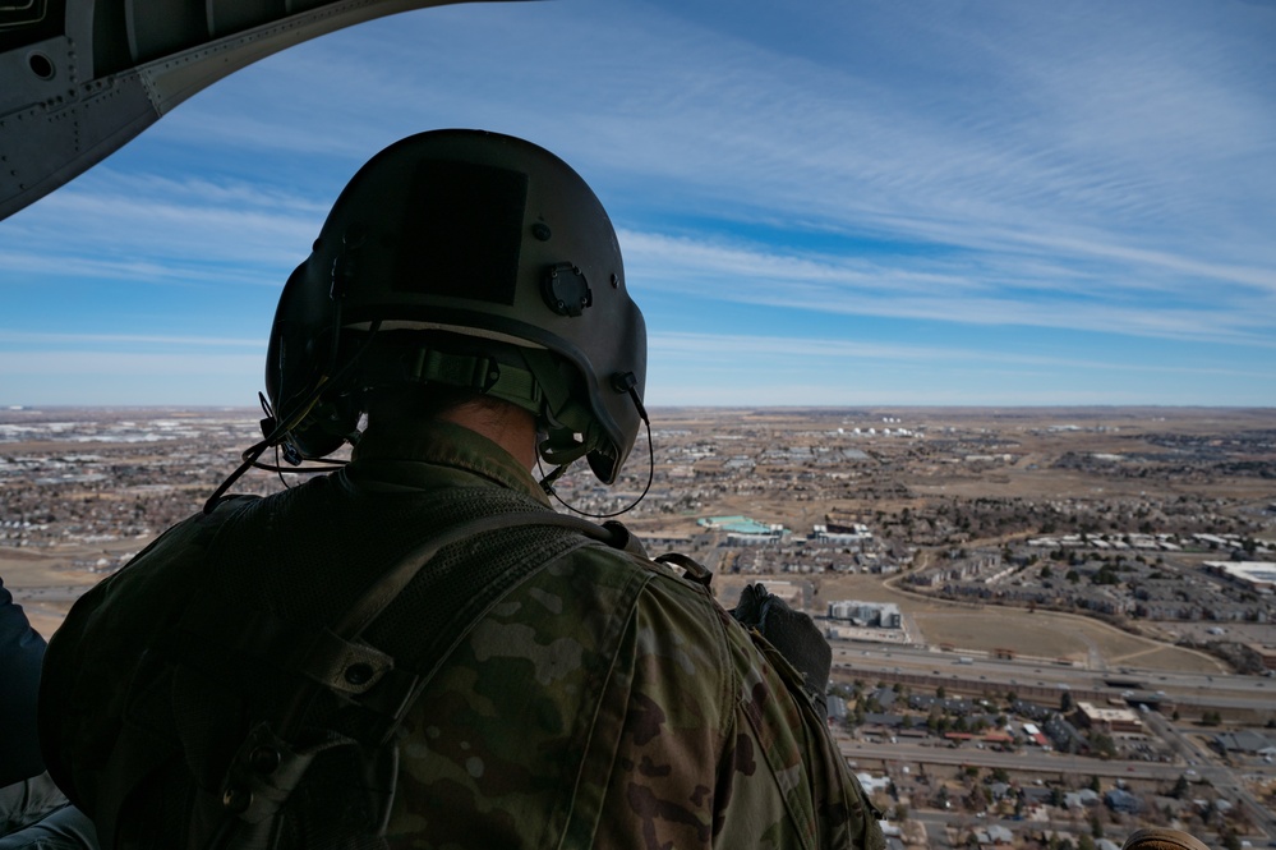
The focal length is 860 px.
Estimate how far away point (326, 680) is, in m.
0.500
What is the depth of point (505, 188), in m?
0.768
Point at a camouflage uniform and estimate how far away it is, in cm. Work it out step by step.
Position in the image: (544, 672)
Edges: (238, 500), (876, 845)
Size in pixels = sqrt((876 - 238)^2 + (845 - 500)^2) = 725 px
True size: about 45.0 cm
Depth = focal length * true size / size in pixels = 860 * 45.0 / 725 = 53.4 cm
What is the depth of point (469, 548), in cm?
54.9
